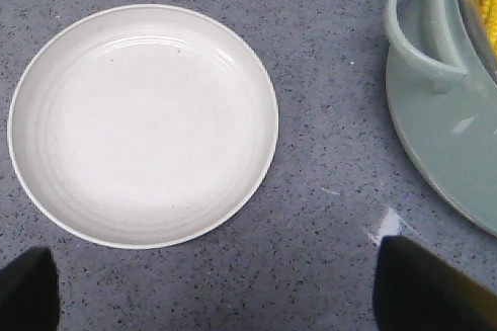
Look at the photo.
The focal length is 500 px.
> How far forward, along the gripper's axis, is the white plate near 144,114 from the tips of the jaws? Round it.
0.27m
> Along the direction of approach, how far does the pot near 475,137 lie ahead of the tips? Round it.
0.17m
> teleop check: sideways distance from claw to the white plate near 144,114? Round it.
0.05m left
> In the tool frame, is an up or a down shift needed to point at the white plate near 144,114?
down
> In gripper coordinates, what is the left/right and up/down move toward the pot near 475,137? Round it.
0.15m right, 0.03m down
